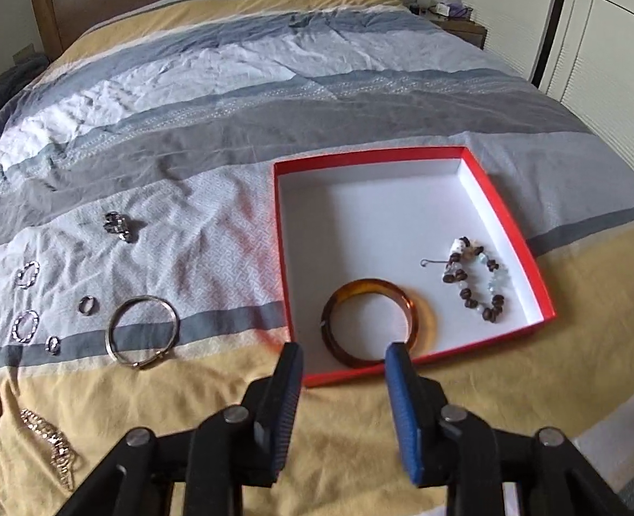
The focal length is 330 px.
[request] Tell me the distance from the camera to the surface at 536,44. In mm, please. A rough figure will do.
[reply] 1018 mm
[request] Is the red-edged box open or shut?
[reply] The red-edged box is open.
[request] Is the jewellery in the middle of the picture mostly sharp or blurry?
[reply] Sharp
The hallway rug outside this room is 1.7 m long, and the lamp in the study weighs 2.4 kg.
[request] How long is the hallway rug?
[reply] The hallway rug is 1.7 m long.
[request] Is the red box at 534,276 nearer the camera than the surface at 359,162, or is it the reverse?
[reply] the red box at 534,276
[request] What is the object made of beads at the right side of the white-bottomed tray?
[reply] It looks like a beaded bracelet with dark and pale beads.
